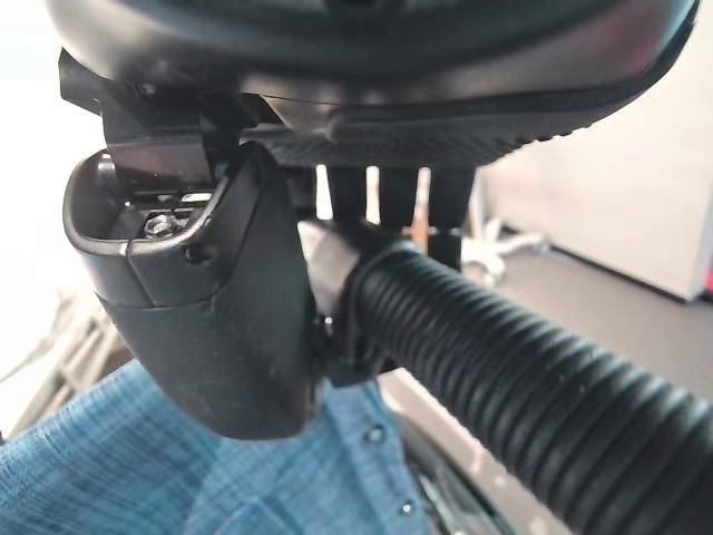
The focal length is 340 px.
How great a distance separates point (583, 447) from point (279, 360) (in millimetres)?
63

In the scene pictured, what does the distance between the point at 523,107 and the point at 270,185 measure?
0.050 m

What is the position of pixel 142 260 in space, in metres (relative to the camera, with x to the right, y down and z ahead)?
(-0.037, -0.003, 0.058)

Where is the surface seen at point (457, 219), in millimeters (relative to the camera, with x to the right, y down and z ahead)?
(40, -23, 133)

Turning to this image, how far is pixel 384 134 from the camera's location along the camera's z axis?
67mm

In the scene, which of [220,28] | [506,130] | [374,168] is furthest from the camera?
[374,168]

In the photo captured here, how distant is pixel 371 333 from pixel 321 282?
0.072 ft

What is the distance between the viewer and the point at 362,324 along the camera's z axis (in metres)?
0.093

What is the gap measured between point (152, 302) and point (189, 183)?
0.077ft

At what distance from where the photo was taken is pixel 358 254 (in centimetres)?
9.6

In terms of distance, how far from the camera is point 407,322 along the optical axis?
7.9 cm

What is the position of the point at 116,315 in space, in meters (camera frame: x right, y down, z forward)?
(-0.048, 0.008, 0.068)

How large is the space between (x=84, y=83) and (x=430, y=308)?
77 millimetres

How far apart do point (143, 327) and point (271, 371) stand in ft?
0.097

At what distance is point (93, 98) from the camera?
57mm

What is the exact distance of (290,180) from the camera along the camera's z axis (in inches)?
4.56

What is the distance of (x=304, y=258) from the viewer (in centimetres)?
8.6

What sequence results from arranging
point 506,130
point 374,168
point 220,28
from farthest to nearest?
point 374,168
point 506,130
point 220,28

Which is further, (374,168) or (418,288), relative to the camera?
(374,168)

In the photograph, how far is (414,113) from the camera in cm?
6.2

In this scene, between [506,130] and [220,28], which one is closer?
[220,28]

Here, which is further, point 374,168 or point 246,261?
point 374,168

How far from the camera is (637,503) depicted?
4.6 centimetres
